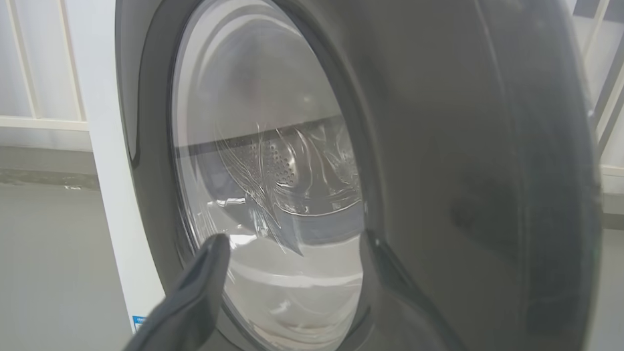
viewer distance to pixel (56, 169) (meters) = 1.179
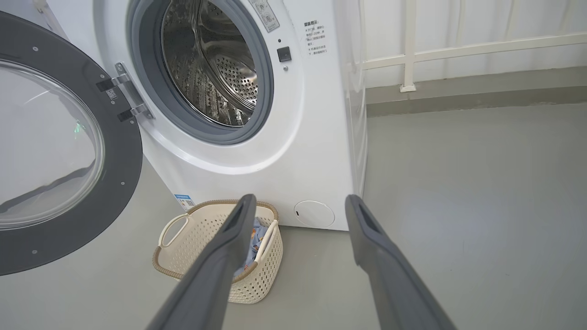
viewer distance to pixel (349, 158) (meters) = 0.442
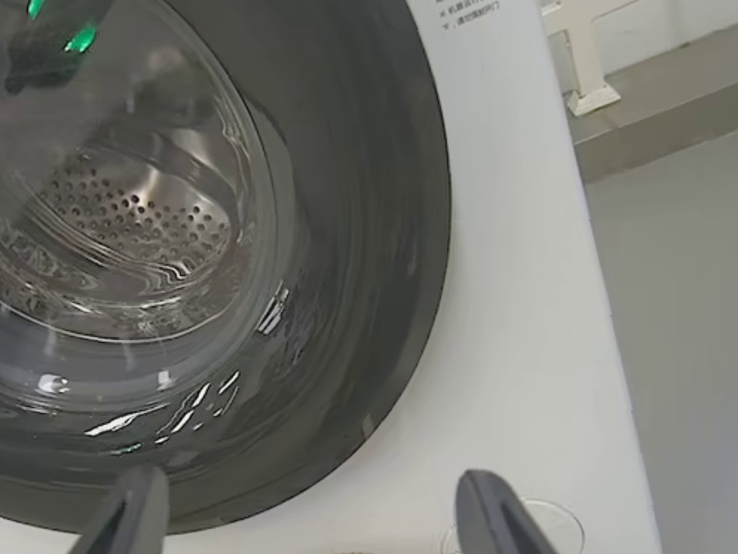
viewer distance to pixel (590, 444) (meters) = 0.501
